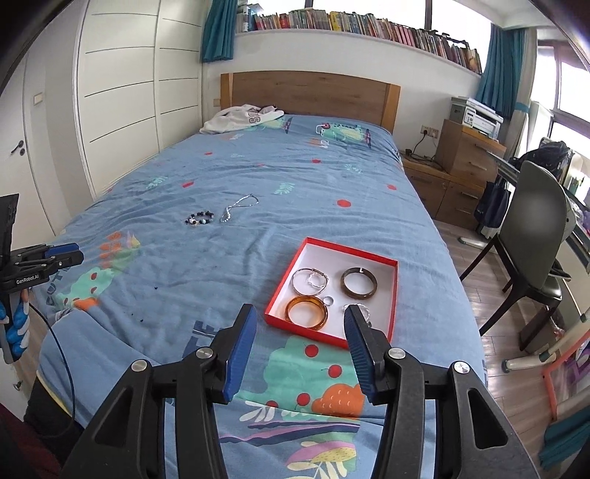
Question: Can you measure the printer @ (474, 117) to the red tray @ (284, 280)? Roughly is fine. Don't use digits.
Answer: one hundred eighty-nine centimetres

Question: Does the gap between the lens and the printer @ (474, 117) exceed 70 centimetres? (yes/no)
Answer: yes

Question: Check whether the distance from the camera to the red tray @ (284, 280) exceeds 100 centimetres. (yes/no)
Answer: no

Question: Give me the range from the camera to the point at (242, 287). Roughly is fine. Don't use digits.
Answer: forty-one centimetres

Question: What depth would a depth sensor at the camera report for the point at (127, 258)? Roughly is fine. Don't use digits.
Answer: forty-four centimetres

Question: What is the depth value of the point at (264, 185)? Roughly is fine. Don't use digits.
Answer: seventy-four centimetres

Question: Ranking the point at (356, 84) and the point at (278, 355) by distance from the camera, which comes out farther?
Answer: the point at (356, 84)

